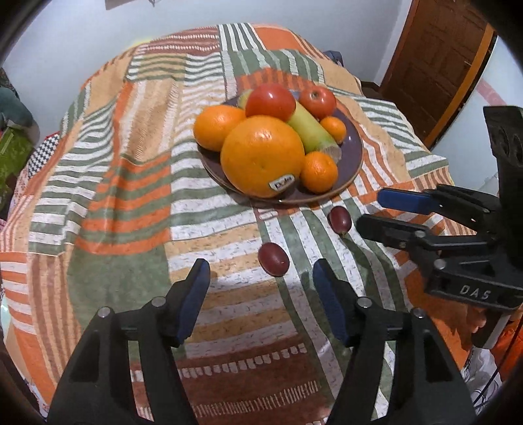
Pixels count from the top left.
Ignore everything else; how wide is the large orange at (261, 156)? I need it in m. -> My estimate is 0.06 meters.
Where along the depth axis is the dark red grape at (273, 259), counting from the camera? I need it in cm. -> It's 14 centimeters away.
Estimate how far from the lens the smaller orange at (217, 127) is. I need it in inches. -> Somewhere near 7 inches.
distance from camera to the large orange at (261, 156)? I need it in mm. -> Maybe 136 millimeters.
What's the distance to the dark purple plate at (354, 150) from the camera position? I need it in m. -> It's 0.21 meters away.
